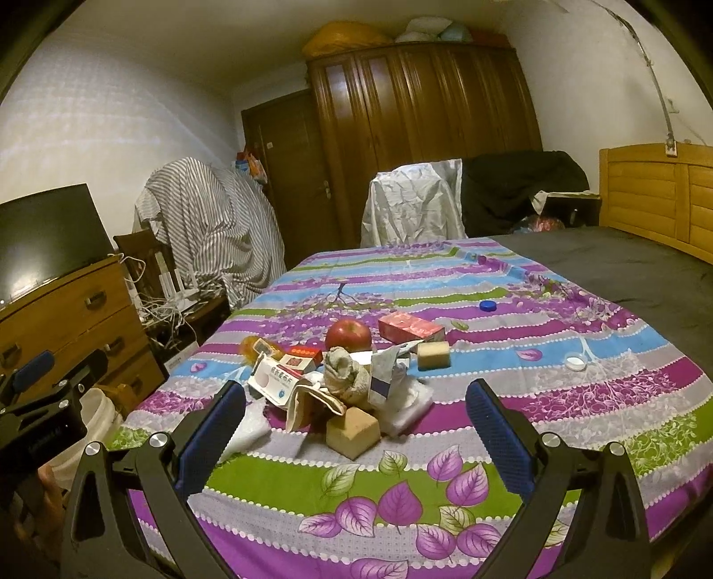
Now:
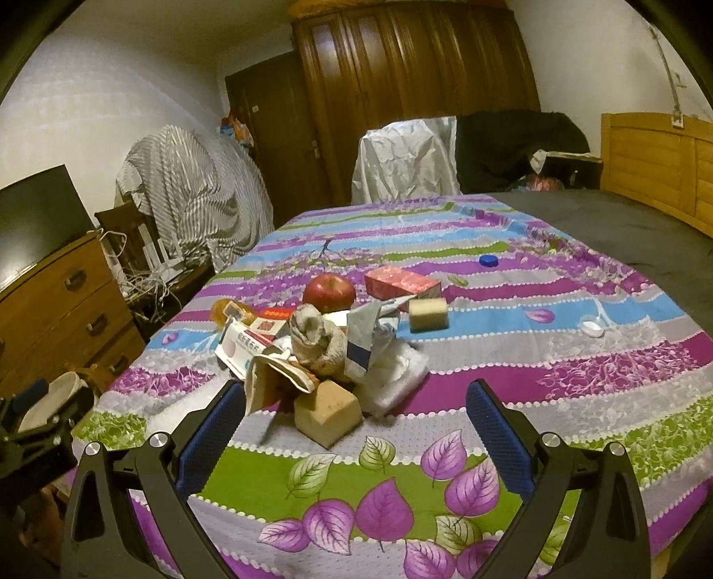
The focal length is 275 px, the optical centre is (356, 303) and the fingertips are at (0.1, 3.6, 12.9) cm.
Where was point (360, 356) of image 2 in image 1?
[382, 387]
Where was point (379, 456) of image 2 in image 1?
[395, 464]
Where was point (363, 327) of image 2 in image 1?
[385, 366]
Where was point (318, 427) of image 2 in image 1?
[347, 442]
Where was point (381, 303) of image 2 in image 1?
[398, 347]
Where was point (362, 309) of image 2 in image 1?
[385, 352]
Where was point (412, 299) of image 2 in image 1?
[420, 343]
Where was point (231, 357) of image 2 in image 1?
[264, 387]
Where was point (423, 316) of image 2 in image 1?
[429, 356]
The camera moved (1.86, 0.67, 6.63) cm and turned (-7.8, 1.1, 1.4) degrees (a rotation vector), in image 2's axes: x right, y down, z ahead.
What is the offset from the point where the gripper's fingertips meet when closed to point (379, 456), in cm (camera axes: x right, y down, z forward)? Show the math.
Match in image 1: (395, 464)
Lens distortion: too large to triangulate
Estimated depth: about 18.5 cm
Right of the camera: about 1.8 cm
Down from the camera: about 11.6 cm
Offset = (right, down, depth) - fingertips = (1.8, 11.6, 18.5) - (0.1, 3.6, 12.9) = (1.7, 8.0, 5.6) cm
Between the fingers? no
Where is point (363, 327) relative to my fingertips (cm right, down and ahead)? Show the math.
Match in image 1: (385, 366)
Lens distortion: small
With the camera's turn undone = (385, 366) rotated by (7.8, -1.1, -1.4) degrees = (380, 327)
Disparity in x = 380 - 363 = 17 px
Pixels from centre = 380 - 356 = 24 px
Depth = (focal length * move right - pixels from centre * move ahead) / disparity = (275 * 1.86 - 24 * 6.63) / 17 = (511.5 - 159.12) / 17 = 352.38 / 17 = 20.7 cm
Right of the camera = (x - centre x) * depth / focal length = (363 - 356) * 20.7 / 275 = 0.5 cm
Down from the camera = (y - centre y) * depth / focal length = (327 - 303) * 20.7 / 275 = 1.8 cm
Offset = (right, down, depth) - fingertips = (0.5, 1.8, 20.7) - (0.1, 3.6, 12.9) = (0.4, -1.8, 7.8) cm
Between the fingers? no
